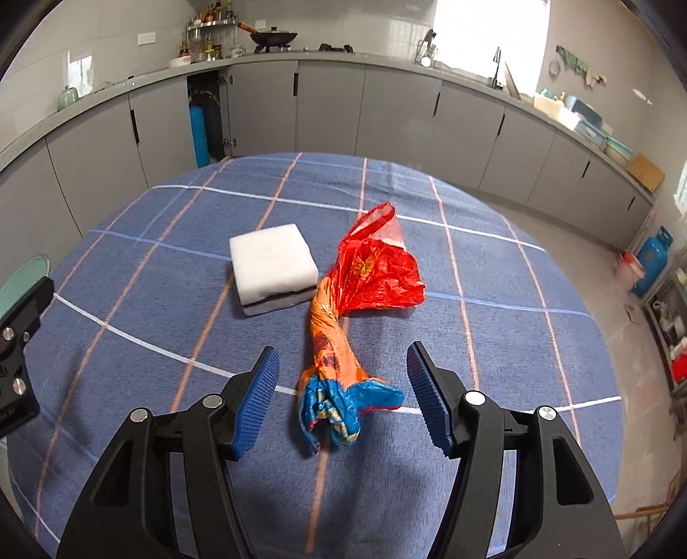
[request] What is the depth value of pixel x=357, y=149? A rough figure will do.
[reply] 150 centimetres
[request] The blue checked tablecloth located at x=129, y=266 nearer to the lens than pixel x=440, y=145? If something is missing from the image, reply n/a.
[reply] yes
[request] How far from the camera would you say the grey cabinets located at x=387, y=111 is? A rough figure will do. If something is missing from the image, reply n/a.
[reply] 128 centimetres
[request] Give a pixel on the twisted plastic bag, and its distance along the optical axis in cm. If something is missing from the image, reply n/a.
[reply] x=329, y=344, 14 centimetres
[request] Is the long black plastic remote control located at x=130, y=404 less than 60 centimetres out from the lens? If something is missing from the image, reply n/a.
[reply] n/a
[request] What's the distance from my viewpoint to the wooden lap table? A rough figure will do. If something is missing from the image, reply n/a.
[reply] n/a
